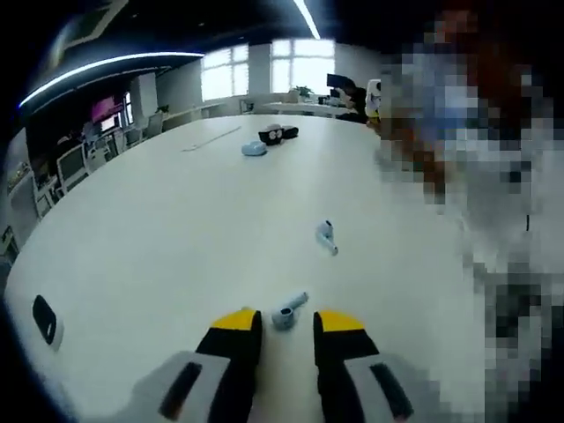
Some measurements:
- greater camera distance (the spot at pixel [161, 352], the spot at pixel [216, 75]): The spot at pixel [216, 75].
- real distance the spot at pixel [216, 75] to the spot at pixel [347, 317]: 245.5 inches.
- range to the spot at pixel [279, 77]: 151.1 inches.
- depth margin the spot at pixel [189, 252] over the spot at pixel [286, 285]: 0.9 inches.
